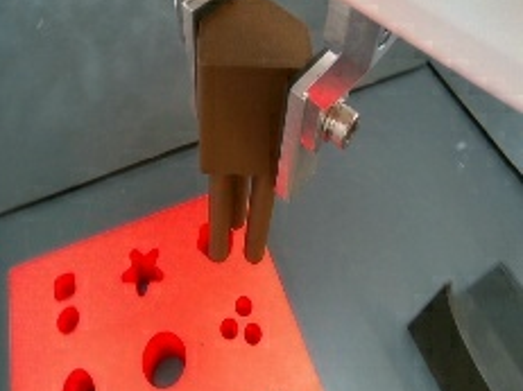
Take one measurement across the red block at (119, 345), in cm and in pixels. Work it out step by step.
Physical size ≈ 24.1 cm
Edges: (10, 345), (302, 345)
Size in pixels = 302 − 10 = 292 px
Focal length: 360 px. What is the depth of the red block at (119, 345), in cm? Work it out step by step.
Distance from the camera = focal length × physical size / size in pixels = 360 × 24.1 / 292 = 29.7 cm
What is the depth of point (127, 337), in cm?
29.4
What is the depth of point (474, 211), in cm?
42.7
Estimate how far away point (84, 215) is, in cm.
40.4
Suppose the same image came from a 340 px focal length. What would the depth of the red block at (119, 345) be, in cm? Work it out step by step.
Distance from the camera = focal length × physical size / size in pixels = 340 × 24.1 / 292 = 28.1 cm
